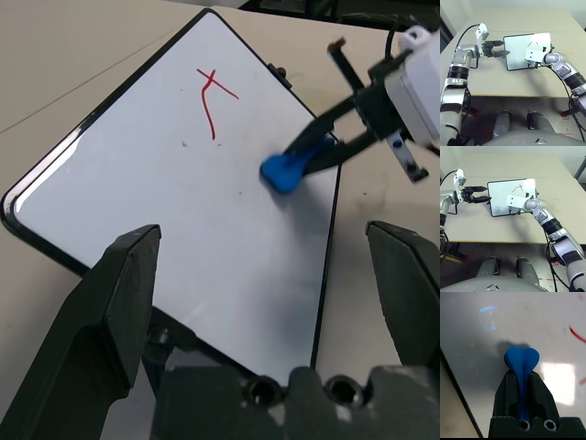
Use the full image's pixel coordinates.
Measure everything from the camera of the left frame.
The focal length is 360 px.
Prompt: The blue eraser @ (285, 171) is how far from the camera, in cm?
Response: About 28.9 cm.

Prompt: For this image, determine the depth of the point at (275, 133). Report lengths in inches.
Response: About 12.4 in.

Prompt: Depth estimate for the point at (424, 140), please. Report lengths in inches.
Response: About 7.6 in.

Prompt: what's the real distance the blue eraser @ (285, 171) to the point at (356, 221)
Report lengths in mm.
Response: About 86 mm.

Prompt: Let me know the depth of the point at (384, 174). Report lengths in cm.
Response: About 36.4 cm.

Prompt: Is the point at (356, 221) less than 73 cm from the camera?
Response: Yes.

